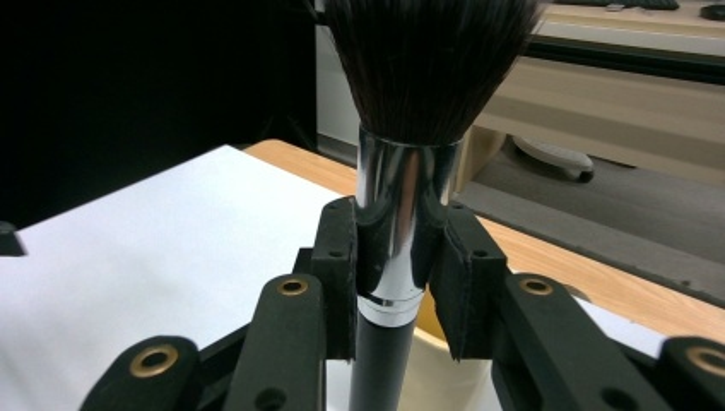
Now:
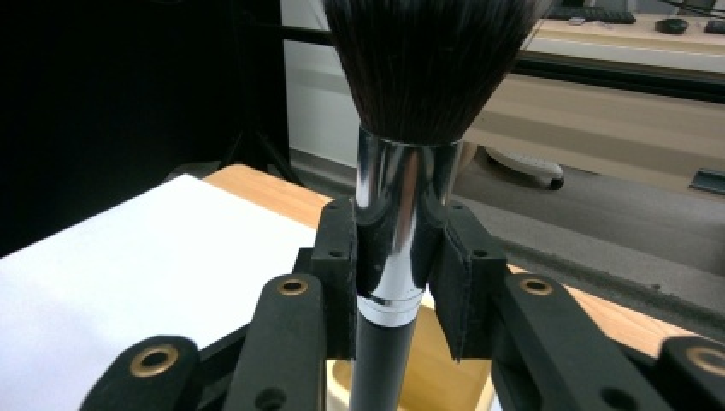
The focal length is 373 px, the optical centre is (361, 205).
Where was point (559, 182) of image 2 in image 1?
[589, 175]
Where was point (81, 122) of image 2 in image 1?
[127, 100]
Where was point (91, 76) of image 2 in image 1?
[138, 57]
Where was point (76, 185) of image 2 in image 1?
[121, 160]
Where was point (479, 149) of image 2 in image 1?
[507, 139]
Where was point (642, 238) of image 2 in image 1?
[673, 235]
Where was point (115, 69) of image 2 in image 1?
[159, 51]
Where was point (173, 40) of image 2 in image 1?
[213, 24]
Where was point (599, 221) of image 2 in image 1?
[628, 216]
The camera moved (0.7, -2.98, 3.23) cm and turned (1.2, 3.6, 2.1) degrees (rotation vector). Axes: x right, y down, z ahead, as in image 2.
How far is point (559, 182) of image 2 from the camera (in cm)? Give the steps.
Match in image 1: (589, 175)
Lens distortion: small
With the camera's turn undone = (589, 175) rotated by (-1.2, -3.6, -2.1) degrees = (557, 176)
Shift in y = 176 - 182 = -6 px, too small to triangulate
Depth ~ 172.3 cm
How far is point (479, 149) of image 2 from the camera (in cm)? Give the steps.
Match in image 1: (507, 139)
Lens distortion: small
With the camera's turn undone = (507, 139) rotated by (-1.2, -3.6, -2.1) degrees = (478, 144)
Shift in y = 144 - 149 = -5 px, too small to triangulate
Depth ~ 203.9 cm
